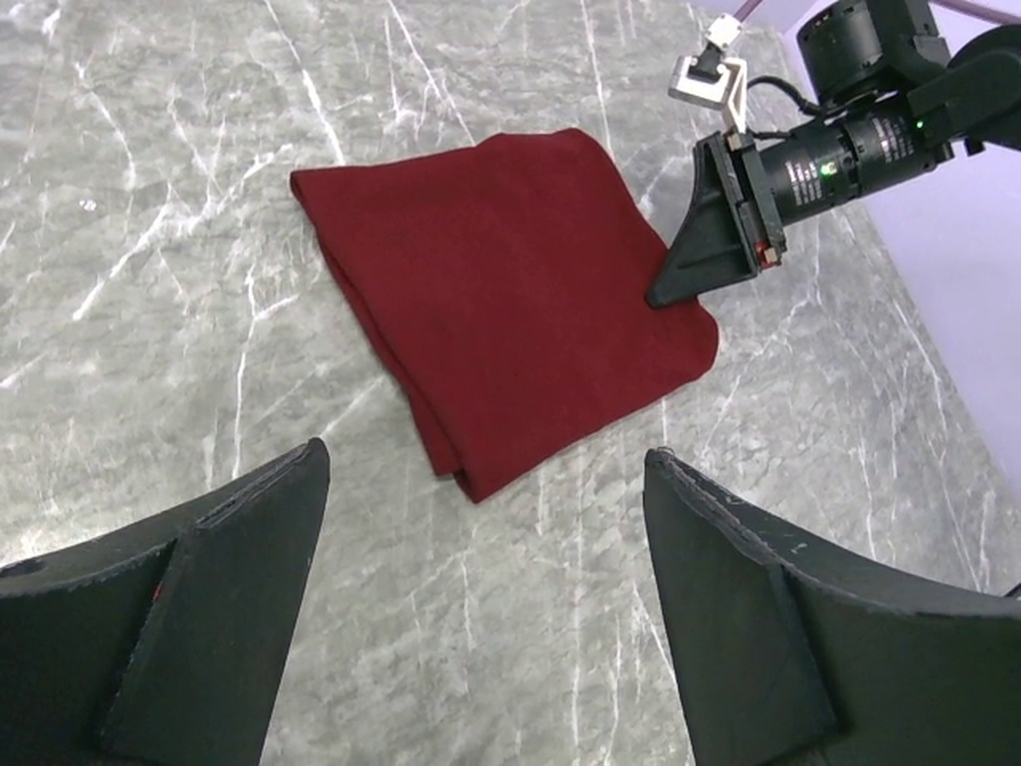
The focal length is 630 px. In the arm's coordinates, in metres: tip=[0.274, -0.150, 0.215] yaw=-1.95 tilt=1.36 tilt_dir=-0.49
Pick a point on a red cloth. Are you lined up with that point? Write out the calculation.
Red cloth: pixel (495, 264)
Spot straight below the gripper: (308, 578)
Offset right in the image ≈ 0.088 m
Offset up in the image ≈ 0.211 m
Image right, in the arm's axes = (cos(yaw), sin(yaw)) = (cos(-1.95), sin(-1.95)) = (-0.370, -0.929)
Image up, in the arm's axes = (-sin(yaw), cos(yaw)) = (0.929, -0.370)
Move = offset right × image right + offset up × image up = 0.088 × (-0.370, -0.929) + 0.211 × (0.929, -0.370) = (0.163, -0.160) m
New position = tip + move = (0.274, -0.150) + (0.163, -0.160) = (0.437, -0.310) m
Length of the move = √(0.163² + (-0.160)²) = 0.228 m
Lined up (within 0.02 m)? 0.228 ≥ 0.02, so no
